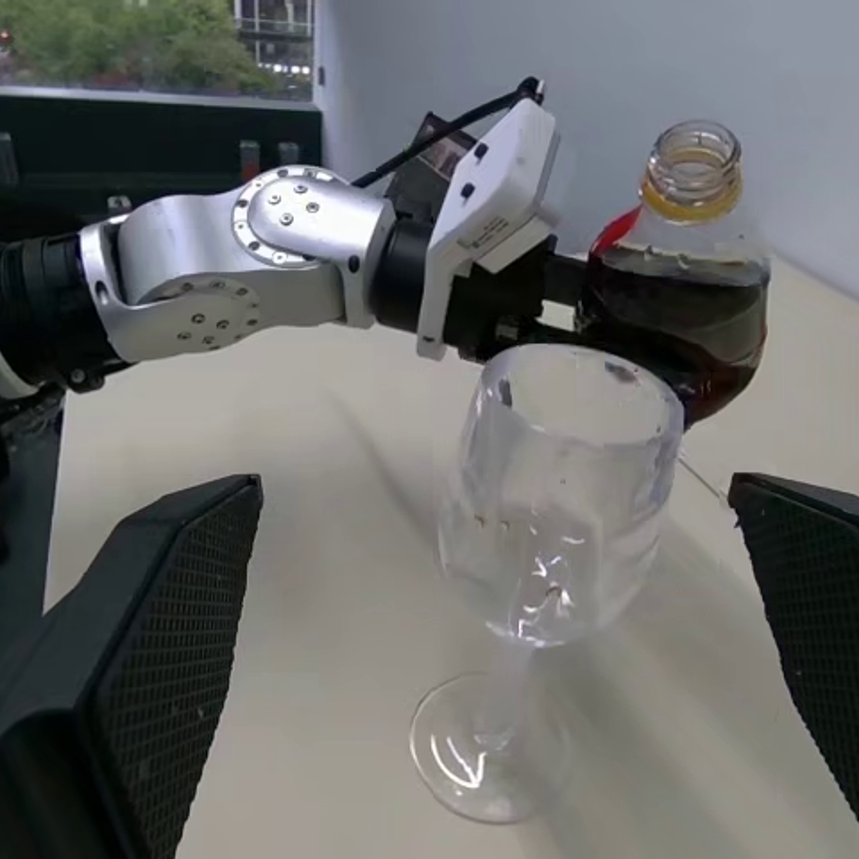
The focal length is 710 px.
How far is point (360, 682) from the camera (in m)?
0.317
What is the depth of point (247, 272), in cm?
28.6
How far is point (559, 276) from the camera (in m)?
0.284
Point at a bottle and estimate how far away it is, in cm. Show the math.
Pixel: (673, 294)
Endpoints: (614, 221), (764, 312)
Span in pixels = sqrt((764 - 614)^2 + (312 - 221)^2) = 175 px
Actual span ≈ 6.4 cm
Distance from the camera = focal length * actual span / span in pixels = 710 * 6.4 / 175 = 26.0 cm
